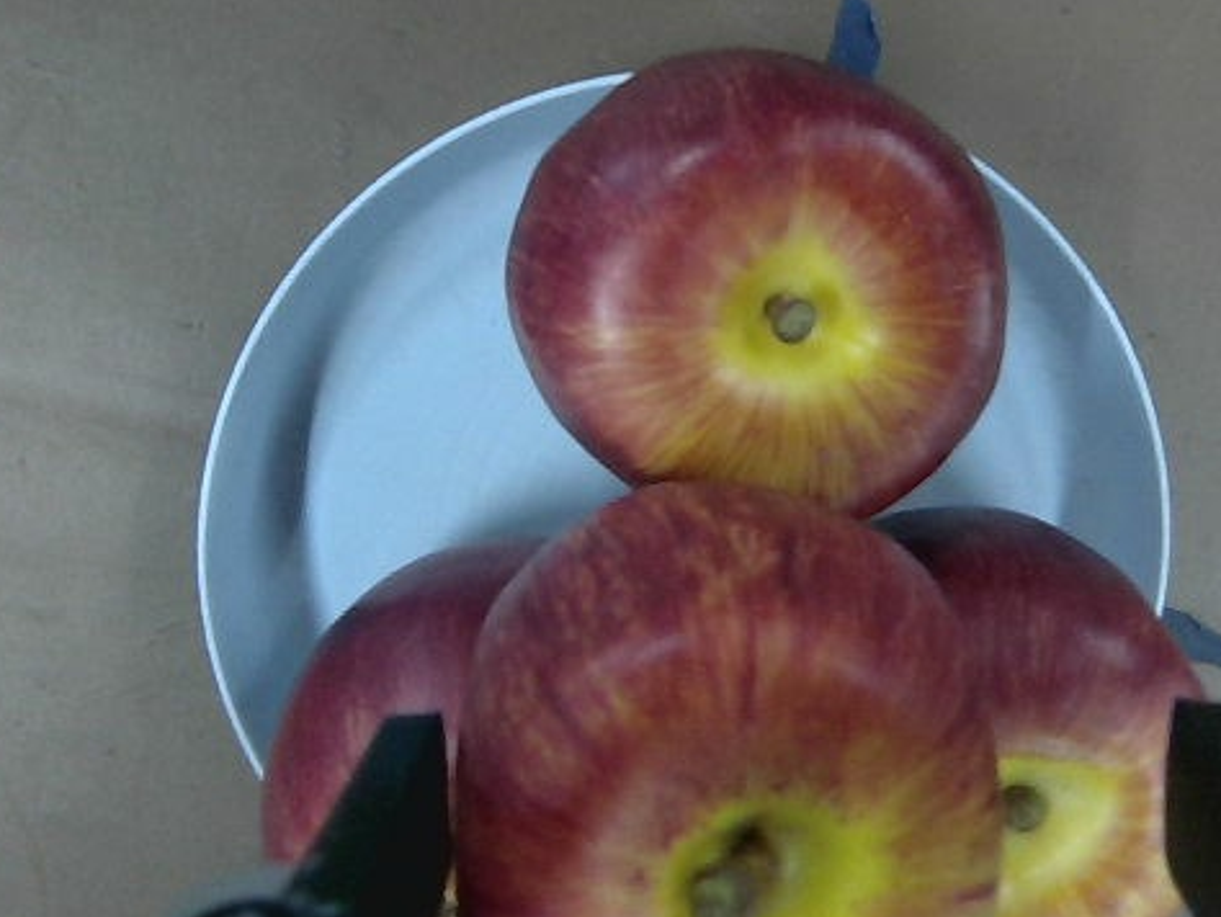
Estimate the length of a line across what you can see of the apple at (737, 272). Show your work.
Physical span ≈ 7.4 cm
Opposite edges: (510, 239), (1004, 311)
Apparent span = √((1004 − 510)² + (311 − 239)²) = 499 px
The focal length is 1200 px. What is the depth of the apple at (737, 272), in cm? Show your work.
Depth = focal length × physical span ÷ apparent span = 1200 × 7.4 ÷ 499 = 17.8 cm
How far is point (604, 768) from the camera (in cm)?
11.9
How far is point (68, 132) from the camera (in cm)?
22.7
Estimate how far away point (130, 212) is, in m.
0.229
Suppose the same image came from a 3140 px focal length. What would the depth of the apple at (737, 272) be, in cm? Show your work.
Depth = focal length × physical span ÷ apparent span = 3140 × 7.4 ÷ 499 = 46.6 cm
